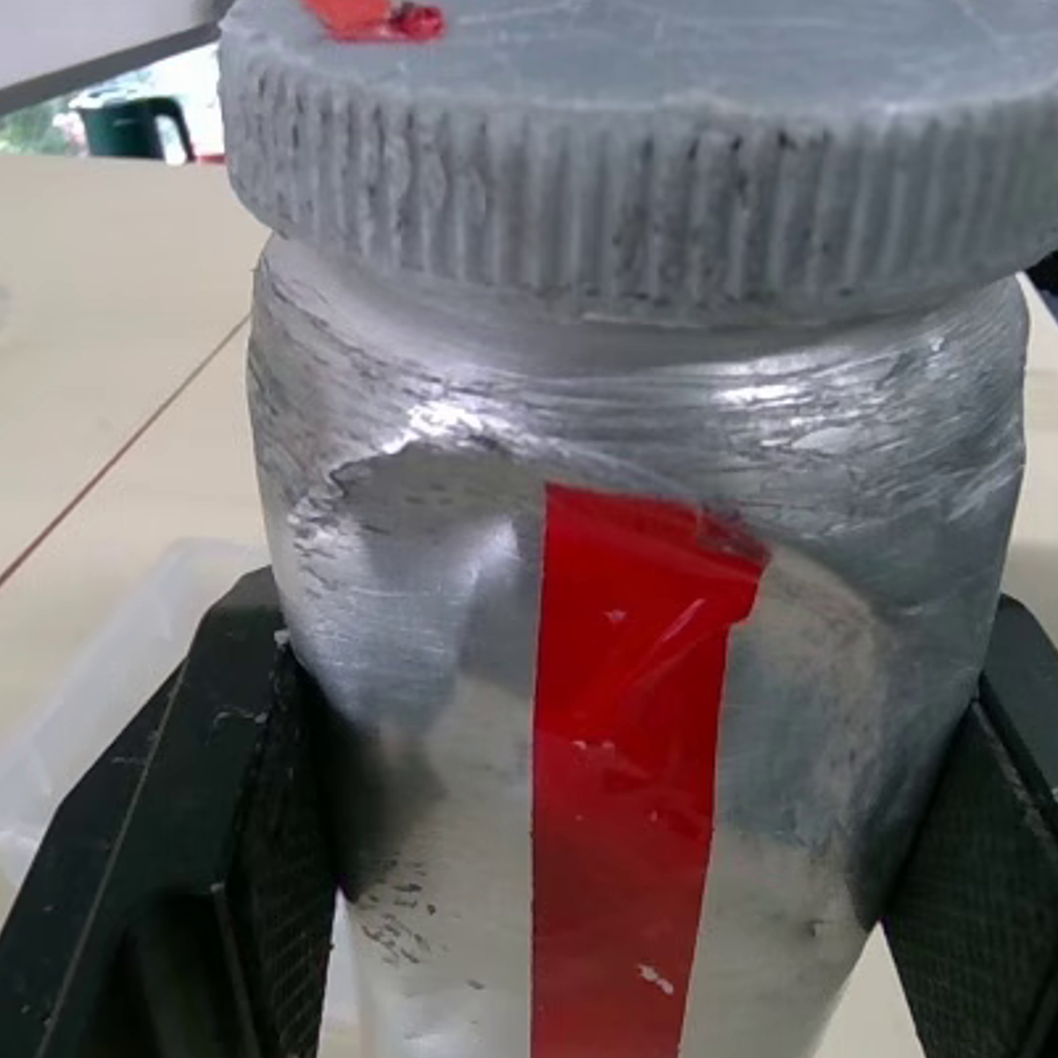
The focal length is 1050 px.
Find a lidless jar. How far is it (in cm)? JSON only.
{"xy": [639, 320], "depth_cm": 5.2}
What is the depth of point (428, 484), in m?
0.059
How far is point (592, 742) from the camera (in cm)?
6.2
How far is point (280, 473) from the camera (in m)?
0.065
